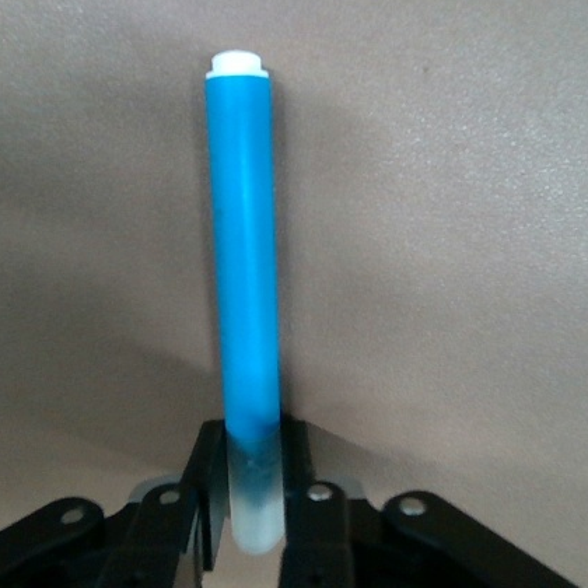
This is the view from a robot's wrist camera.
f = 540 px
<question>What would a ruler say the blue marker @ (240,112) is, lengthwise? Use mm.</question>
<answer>133 mm</answer>
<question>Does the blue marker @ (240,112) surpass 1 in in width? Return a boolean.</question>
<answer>false</answer>
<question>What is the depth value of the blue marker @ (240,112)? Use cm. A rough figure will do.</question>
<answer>12 cm</answer>
